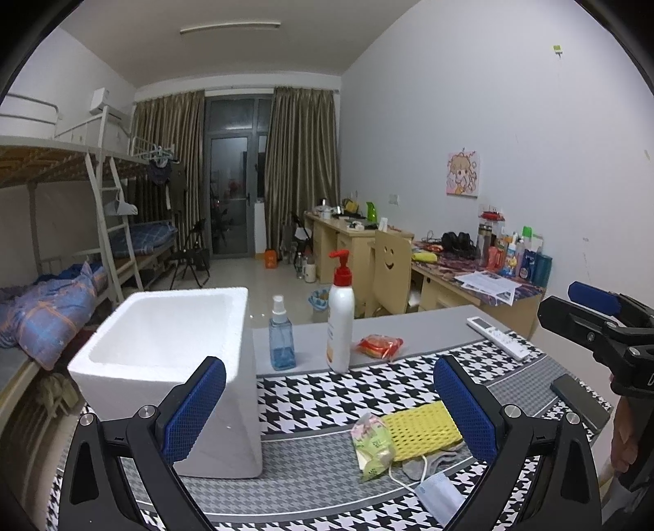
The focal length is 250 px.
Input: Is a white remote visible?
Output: yes
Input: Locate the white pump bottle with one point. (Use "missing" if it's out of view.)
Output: [340, 322]
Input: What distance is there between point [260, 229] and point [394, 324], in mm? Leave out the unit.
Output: 3462
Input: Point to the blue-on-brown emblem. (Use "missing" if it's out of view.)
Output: missing
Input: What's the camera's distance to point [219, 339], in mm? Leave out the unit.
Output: 306
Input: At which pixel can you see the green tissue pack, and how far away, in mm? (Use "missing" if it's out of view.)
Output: [374, 445], 226 mm
